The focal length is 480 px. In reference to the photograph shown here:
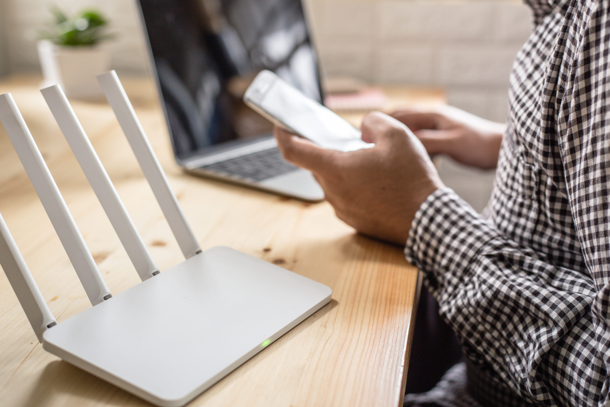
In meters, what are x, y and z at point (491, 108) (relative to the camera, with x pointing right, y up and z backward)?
(0.52, 0.26, -1.34)

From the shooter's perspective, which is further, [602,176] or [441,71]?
[441,71]

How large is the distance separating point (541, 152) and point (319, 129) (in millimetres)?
249

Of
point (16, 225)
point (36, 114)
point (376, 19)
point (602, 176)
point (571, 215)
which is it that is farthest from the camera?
point (376, 19)

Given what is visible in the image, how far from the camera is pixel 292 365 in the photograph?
0.33m

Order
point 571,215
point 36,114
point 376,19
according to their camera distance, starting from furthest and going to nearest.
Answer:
1. point 376,19
2. point 36,114
3. point 571,215

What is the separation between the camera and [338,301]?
1.33 feet

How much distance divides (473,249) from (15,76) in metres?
1.28

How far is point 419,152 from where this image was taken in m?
0.51

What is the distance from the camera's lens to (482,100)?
1.34m

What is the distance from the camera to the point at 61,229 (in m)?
0.36

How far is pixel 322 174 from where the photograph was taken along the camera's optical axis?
54 centimetres

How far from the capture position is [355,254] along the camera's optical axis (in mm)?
493

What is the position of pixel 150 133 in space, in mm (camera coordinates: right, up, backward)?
(-280, 126, -877)

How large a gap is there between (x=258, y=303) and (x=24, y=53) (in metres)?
1.35

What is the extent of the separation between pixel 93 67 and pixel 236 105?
1.58 feet

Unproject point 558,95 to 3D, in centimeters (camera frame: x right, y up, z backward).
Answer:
(20, 9, -39)

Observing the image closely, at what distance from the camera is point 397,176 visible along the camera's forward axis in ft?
1.64

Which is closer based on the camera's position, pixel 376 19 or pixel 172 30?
pixel 172 30

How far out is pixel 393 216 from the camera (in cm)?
50

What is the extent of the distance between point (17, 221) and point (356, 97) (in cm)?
75

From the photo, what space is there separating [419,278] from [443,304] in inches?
1.7
